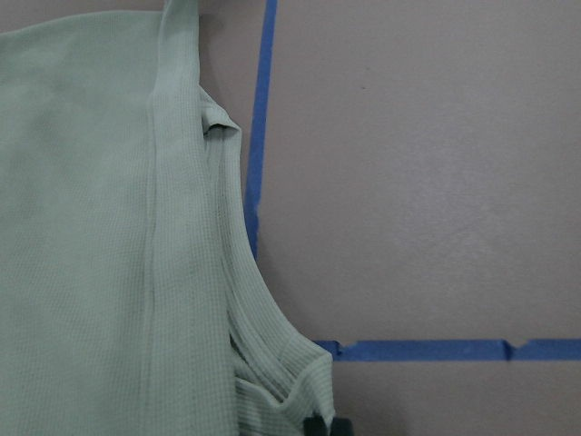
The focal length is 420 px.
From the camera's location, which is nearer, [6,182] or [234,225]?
[234,225]

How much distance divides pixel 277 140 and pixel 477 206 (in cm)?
12.9

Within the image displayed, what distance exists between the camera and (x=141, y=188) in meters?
0.258

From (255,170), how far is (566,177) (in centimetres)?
18.1

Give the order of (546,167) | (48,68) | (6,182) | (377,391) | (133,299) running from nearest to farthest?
(377,391) → (133,299) → (546,167) → (6,182) → (48,68)

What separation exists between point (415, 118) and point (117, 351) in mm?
222

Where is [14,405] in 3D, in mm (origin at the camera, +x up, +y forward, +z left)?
(-92, 202, 134)

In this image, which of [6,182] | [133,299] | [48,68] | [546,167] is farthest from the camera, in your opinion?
[48,68]

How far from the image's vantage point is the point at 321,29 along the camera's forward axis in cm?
33.2

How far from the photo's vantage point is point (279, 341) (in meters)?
0.195

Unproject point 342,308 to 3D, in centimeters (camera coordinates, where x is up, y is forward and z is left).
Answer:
(-4.7, 21.5, -2.6)

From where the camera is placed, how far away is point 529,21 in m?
0.309

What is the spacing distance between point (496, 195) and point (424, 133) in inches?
2.34

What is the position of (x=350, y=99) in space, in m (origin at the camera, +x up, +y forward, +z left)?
(0.081, 0.289, -0.041)

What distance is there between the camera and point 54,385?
20.6 centimetres

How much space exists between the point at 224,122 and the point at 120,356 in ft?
0.517

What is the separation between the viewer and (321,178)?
0.847 ft

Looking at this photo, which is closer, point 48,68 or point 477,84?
point 477,84

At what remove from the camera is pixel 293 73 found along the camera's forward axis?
1.013 ft

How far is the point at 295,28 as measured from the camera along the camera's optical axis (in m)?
0.336

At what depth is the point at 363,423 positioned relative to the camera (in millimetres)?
186

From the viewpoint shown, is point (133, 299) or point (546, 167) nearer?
point (133, 299)

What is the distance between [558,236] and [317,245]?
127 millimetres
